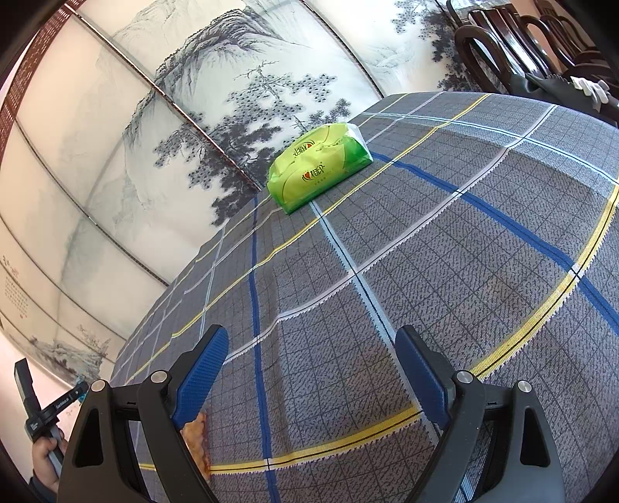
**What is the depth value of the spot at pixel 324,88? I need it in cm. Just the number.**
55.6

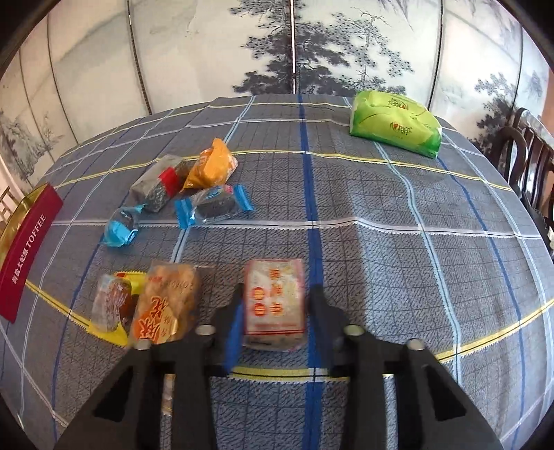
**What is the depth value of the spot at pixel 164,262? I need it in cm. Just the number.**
14.5

